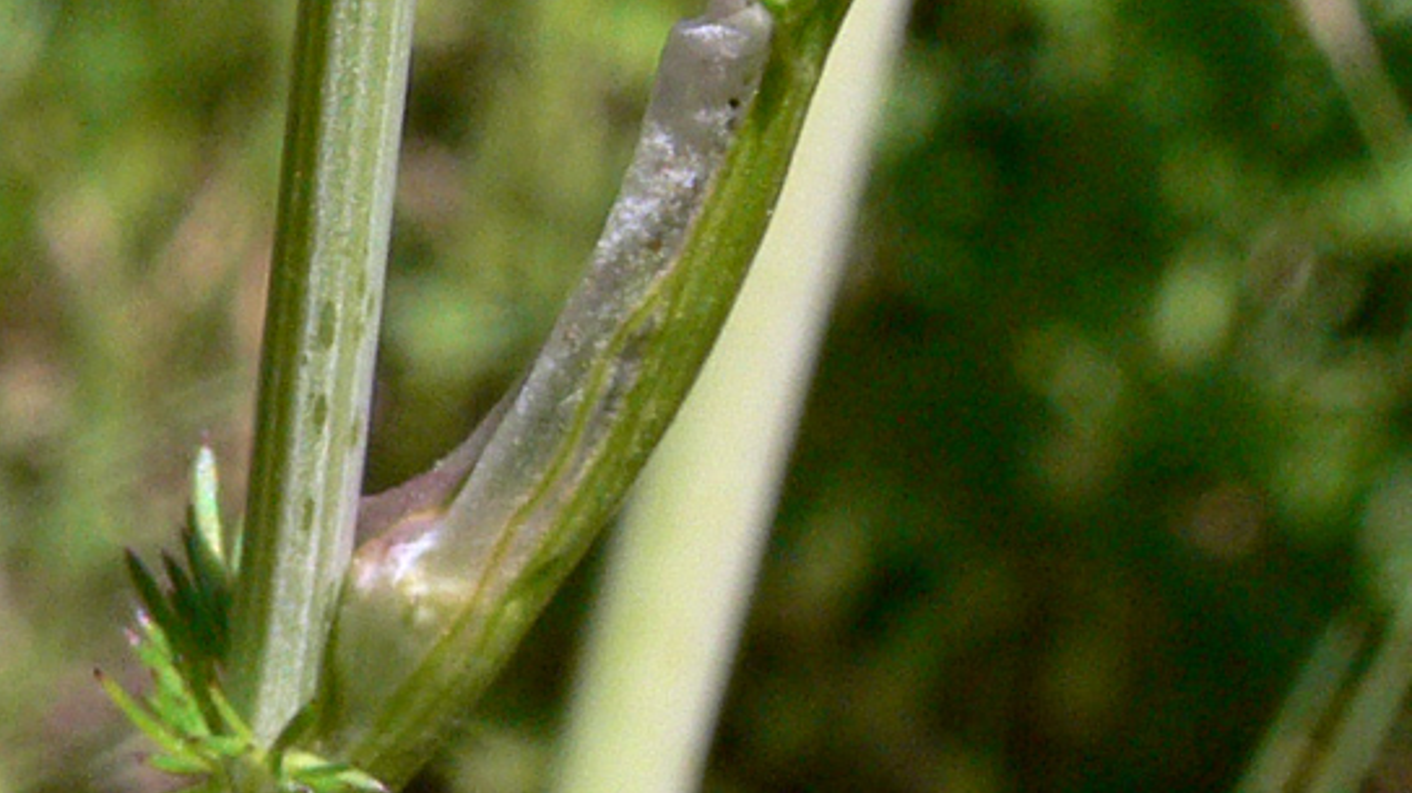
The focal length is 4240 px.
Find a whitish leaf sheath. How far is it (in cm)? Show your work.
Position in the image: (581, 391)
Endpoints: (354, 757), (823, 16)
Apparent span = sqrt((823 - 354)^2 + (757 - 16)^2) = 877 px
Physical span ≈ 2.3 cm
Distance = focal length * physical span / apparent span = 4240 * 2.3 / 877 = 11.1 cm
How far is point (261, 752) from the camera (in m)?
0.113
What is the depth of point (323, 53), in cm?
10.7
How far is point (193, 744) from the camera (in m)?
0.112
